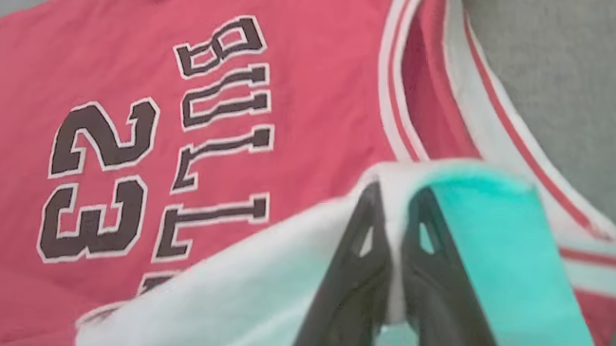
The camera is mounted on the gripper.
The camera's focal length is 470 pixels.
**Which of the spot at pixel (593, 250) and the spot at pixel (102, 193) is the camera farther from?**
spot at pixel (102, 193)

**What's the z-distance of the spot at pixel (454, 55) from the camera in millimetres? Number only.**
184

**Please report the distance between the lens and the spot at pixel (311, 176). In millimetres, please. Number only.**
203

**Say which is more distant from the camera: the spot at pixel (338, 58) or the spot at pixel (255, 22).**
spot at pixel (255, 22)

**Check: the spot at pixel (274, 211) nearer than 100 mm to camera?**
No.

